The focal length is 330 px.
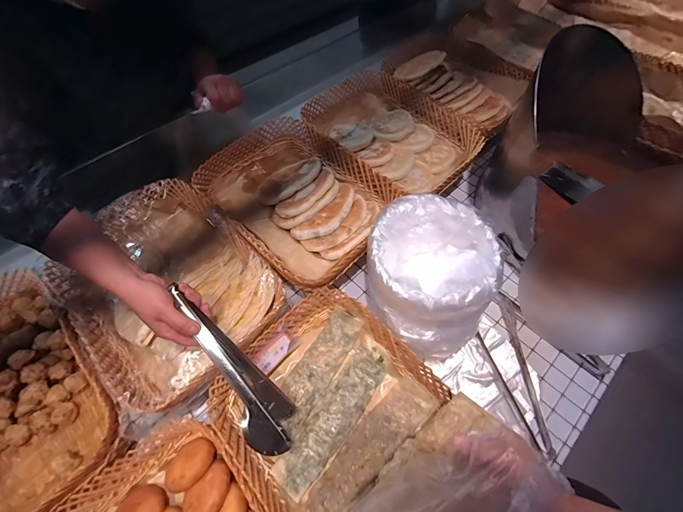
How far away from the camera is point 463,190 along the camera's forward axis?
0.883 meters

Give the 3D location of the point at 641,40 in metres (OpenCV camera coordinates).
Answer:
(0.989, -0.710, 1.084)

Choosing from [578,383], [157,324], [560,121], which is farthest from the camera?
[560,121]

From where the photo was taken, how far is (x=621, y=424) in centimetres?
153.9

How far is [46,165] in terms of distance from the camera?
44.8 centimetres

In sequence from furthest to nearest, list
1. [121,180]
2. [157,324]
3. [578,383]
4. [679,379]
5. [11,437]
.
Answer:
[679,379], [121,180], [578,383], [11,437], [157,324]

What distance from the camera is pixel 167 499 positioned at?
0.495 meters

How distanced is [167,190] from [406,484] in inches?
26.50

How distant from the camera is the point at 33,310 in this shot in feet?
1.854

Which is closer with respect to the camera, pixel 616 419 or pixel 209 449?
pixel 209 449

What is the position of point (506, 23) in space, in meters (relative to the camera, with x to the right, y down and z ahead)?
(0.582, -0.823, 1.163)

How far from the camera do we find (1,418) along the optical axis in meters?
0.496

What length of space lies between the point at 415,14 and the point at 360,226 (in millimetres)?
963

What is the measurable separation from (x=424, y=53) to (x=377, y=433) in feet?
3.499

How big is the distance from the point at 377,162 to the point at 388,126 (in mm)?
154

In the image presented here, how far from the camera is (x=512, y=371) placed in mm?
624

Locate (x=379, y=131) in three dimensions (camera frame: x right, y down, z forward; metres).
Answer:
(0.100, -0.330, 0.872)

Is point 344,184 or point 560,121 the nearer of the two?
point 344,184

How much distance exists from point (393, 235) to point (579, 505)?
1.380 ft

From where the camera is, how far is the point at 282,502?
482 mm

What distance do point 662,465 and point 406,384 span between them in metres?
1.720

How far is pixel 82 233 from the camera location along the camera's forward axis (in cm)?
43.9

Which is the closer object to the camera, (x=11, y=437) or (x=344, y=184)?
(x=11, y=437)
